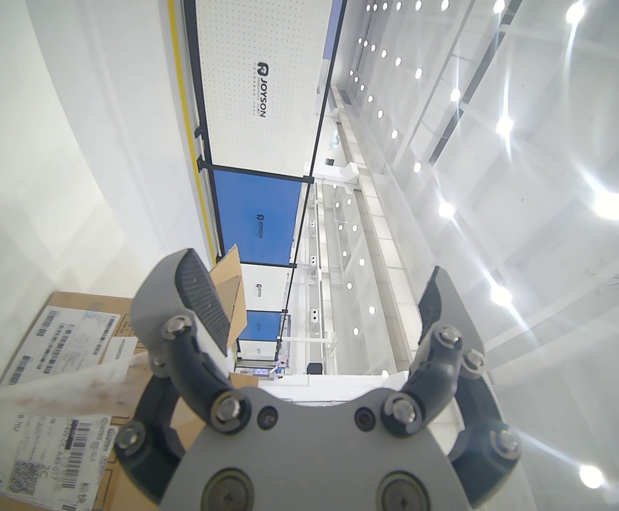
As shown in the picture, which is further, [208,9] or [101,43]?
[208,9]

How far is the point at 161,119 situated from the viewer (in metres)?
1.53

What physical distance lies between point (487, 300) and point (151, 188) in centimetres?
527.6

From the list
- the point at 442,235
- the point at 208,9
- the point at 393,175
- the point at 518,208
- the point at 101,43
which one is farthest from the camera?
the point at 393,175

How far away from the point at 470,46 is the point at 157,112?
229.54 inches

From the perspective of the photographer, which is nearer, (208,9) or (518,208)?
(208,9)

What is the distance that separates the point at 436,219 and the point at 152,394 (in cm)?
600.3

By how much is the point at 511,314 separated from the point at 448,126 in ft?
13.17

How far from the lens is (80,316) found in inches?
10.13

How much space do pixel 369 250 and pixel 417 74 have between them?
4610 mm

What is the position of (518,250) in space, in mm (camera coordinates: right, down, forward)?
(3393, -71, 3757)

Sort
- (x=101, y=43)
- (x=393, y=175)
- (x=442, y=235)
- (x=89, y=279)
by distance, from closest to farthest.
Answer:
(x=89, y=279), (x=101, y=43), (x=442, y=235), (x=393, y=175)

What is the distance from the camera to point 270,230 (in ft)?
9.66

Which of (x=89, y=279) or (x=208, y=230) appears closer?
(x=89, y=279)

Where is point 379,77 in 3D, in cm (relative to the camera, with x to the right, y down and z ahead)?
(191.1, -540.6, 682.9)

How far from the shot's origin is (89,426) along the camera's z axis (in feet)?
0.64

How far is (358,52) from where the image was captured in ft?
24.52

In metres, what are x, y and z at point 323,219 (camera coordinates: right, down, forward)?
(0.271, -1.257, 8.349)

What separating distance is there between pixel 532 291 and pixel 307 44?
459.3 cm

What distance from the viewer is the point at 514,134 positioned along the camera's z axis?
3689 millimetres

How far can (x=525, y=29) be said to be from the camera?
3214 mm

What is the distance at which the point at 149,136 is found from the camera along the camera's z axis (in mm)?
1428

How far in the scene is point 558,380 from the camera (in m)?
3.14
